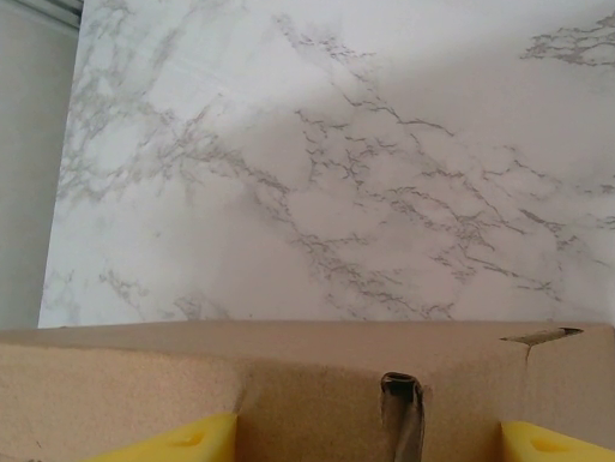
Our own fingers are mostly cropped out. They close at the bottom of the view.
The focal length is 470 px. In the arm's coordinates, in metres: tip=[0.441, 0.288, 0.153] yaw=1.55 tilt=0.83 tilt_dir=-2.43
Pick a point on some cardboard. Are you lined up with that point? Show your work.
Cardboard: pixel (368, 444)
Where the gripper would land, going straight down: (369, 444)
Gap right in the picture ≈ 0.012 m
Gap up in the picture ≈ 0.004 m
Picture right, in the arm's axes = (cos(yaw), sin(yaw)) = (cos(1.55), sin(1.55)) = (0.021, 1.000)
Picture up, in the arm's axes = (-sin(yaw), cos(yaw)) = (-1.000, 0.021)
Move = gap right · picture right + gap up · picture up = 0.012 · (0.021, 1.000) + 0.004 · (-1.000, 0.021) = (-0.004, 0.012) m
Target = tip + move = (0.441, 0.288) + (-0.004, 0.012) = (0.437, 0.300) m
Distance to move = √((-0.004)² + 0.012²) = 0.013 m
Lined up (within 0.02 m)? 0.013 < 0.02, so yes
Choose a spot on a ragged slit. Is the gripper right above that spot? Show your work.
Ragged slit: pixel (403, 393)
Where the gripper would land, going straight down: (369, 444)
Gap right in the picture ≈ 0.018 m
Gap up in the picture ≈ 0.013 m
Picture right, in the arm's axes = (cos(yaw), sin(yaw)) = (cos(1.55), sin(1.55)) = (0.021, 1.000)
Picture up, in the arm's axes = (-sin(yaw), cos(yaw)) = (-1.000, 0.021)
Move = gap right · picture right + gap up · picture up = 0.018 · (0.021, 1.000) + 0.013 · (-1.000, 0.021) = (-0.013, 0.018) m
Target = tip + move = (0.441, 0.288) + (-0.013, 0.018) = (0.428, 0.306) m
Distance to move = √((-0.013)² + 0.018²) = 0.022 m
Lined up (within 0.02 m)? 0.022 ≥ 0.02, so no
